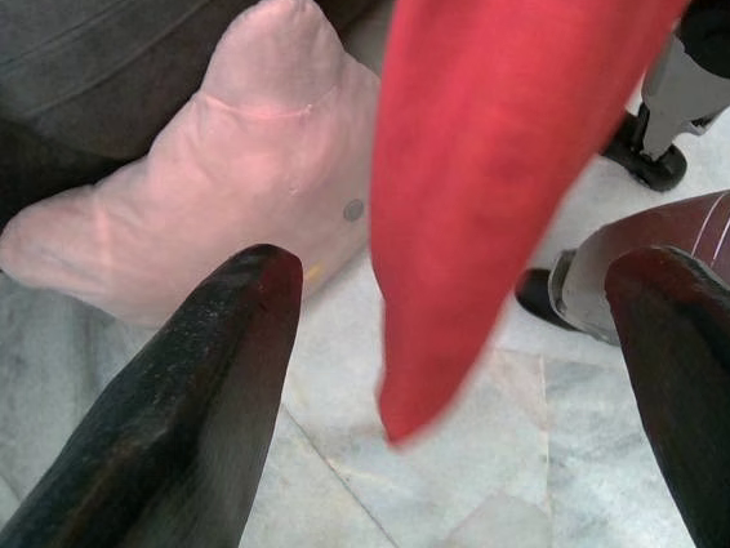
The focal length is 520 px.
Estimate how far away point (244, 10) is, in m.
0.485
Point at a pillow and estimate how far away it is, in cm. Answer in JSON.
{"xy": [262, 160], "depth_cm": 52.3}
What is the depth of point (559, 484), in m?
0.717
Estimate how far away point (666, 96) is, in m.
0.459
